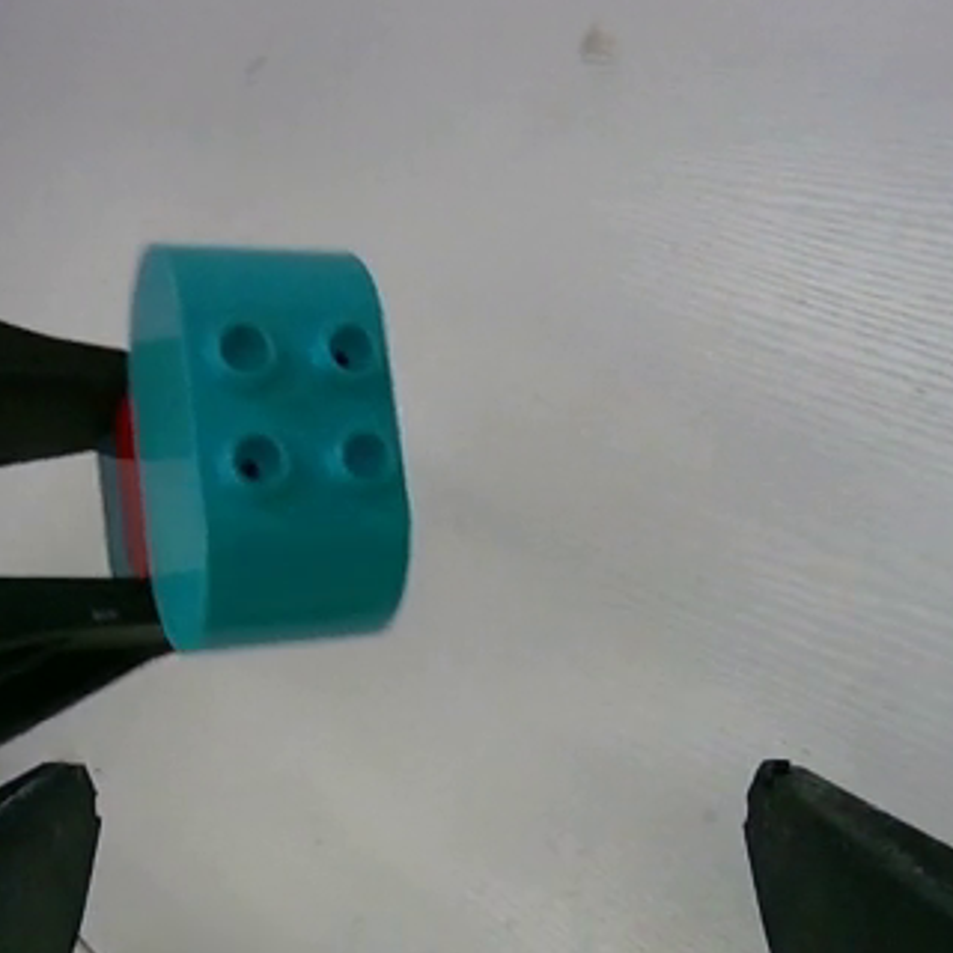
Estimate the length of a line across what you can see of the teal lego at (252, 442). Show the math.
True size ≈ 5.7 cm
Endpoints: (234, 252), (271, 641)
Apparent size = √((271 - 234)² + (641 - 252)²) = 391 px
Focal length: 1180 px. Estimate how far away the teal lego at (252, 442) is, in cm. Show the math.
Distance = focal length × true size / apparent size = 1180 × 5.7 / 391 = 17.2 cm
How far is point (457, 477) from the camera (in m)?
0.44
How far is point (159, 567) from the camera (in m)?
0.19
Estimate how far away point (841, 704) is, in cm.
33.8
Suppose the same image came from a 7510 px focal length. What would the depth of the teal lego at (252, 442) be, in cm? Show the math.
Distance = focal length × true size / apparent size = 7510 × 5.7 / 391 = 109.5 cm
